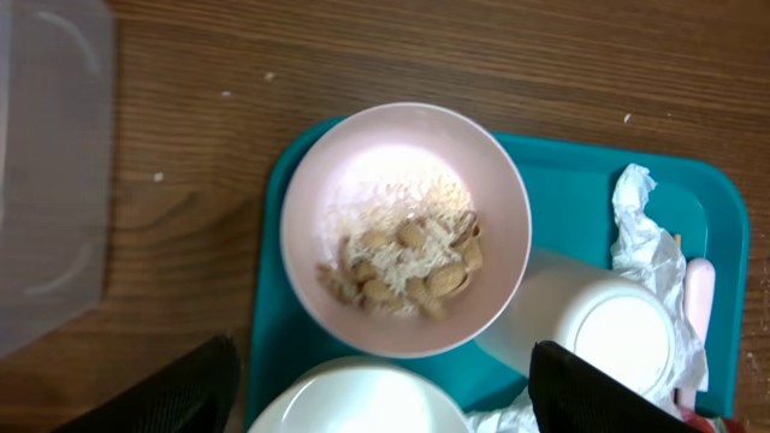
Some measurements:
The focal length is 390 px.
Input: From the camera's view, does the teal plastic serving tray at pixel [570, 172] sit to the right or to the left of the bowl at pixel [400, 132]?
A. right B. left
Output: A. right
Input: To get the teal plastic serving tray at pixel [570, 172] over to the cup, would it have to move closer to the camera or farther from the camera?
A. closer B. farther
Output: A. closer
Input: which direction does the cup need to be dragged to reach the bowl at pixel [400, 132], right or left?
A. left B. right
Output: A. left
